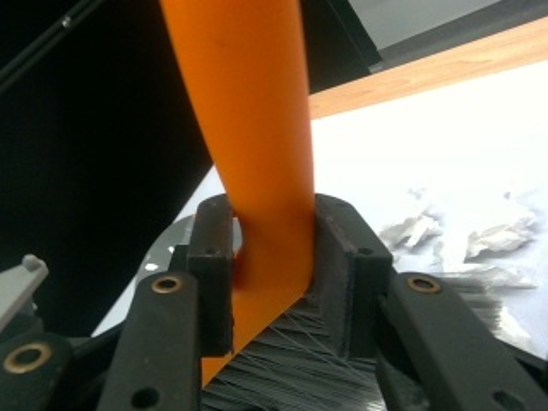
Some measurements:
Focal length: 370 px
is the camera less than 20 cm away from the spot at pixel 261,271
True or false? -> true
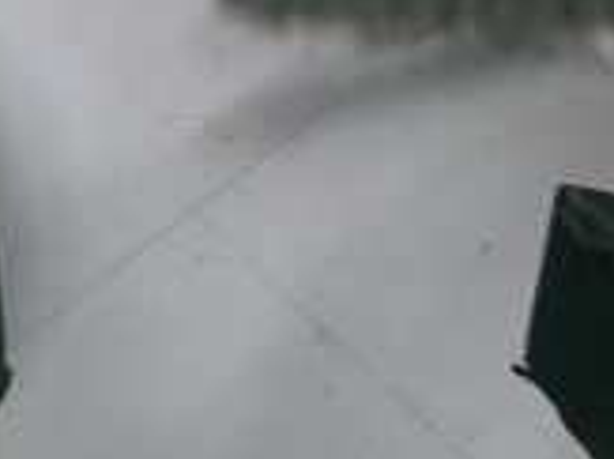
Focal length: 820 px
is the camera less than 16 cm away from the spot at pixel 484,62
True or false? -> false
